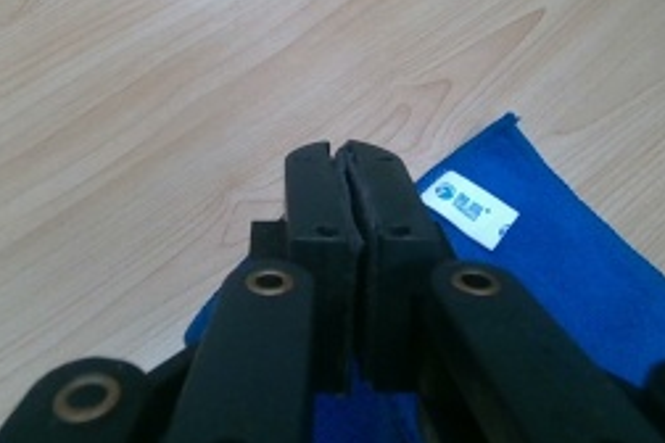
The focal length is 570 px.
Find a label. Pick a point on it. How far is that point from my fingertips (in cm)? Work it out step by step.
Where the fingertips would meet: pixel (329, 196), depth ≈ 11.4 cm
Label: pixel (468, 206), depth ≈ 23.0 cm
Forward = object depth - fingertip depth = 23.0 - 11.4 = 11.6 cm
Right of the fingertips ≈ 6.6 cm
Down from the fingertips ≈ 1.2 cm
Distance = sqrt(forward^2 + right^2 + down^2) = sqrt(11.6^2 + 6.6^2 + 1.2^2) = 13.4 cm
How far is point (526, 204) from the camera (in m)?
0.230
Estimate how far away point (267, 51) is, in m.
0.275
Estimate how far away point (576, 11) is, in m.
0.291
